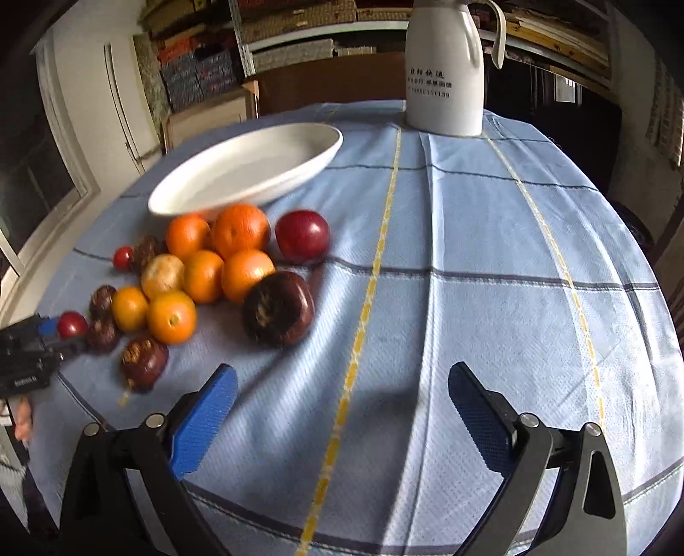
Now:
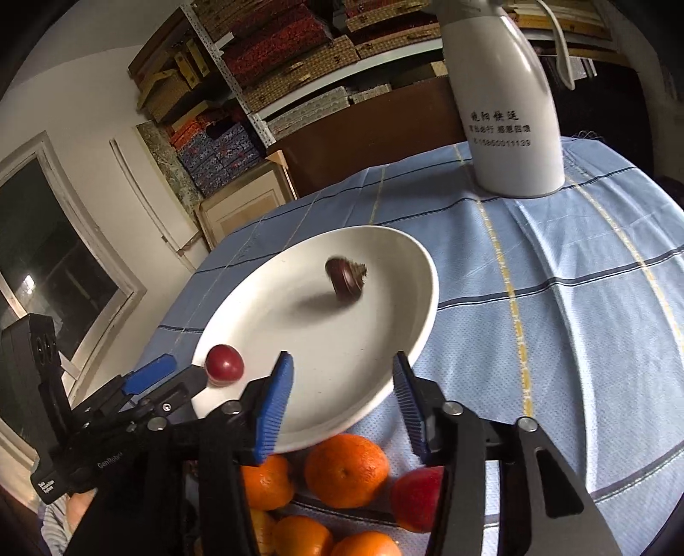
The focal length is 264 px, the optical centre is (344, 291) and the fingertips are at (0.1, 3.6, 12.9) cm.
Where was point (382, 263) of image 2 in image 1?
[306, 139]
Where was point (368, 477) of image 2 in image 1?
[248, 236]
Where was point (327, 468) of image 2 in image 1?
[220, 231]
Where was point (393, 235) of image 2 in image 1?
[321, 126]
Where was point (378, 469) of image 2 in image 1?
[255, 232]
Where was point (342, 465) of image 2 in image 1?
[230, 226]
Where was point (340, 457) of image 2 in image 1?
[229, 220]
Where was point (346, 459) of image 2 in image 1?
[235, 221]
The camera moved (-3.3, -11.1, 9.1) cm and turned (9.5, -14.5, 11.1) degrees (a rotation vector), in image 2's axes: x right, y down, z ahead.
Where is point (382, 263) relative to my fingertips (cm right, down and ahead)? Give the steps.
Same point in image 1: (306, 139)
Lens distortion: too large to triangulate
Depth by eye ≈ 26.3 cm
Right of the camera = (x − centre x) × depth / focal length = (382 − 344) × 26.3 / 264 = 3.8 cm
Down from the camera = (y − centre y) × depth / focal length = (263 − 291) × 26.3 / 264 = -2.8 cm
From the fingertips = (right, down, depth) − fingertips = (3.8, -2.8, 26.3) − (0.1, 3.6, 12.9) = (3.7, -6.4, 13.4) cm
Between the fingers? no
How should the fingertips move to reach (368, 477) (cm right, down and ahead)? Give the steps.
Same point in image 1: (248, 236)
Lens distortion: too large to triangulate
Depth by eye ≈ 11.0 cm
Right of the camera ≈ 1.3 cm
Down from the camera ≈ 9.5 cm
From the fingertips = (right, down, depth) − fingertips = (1.3, 9.5, 11.0) − (0.1, 3.6, 12.9) = (1.2, 5.9, -1.9) cm
Between the fingers? no
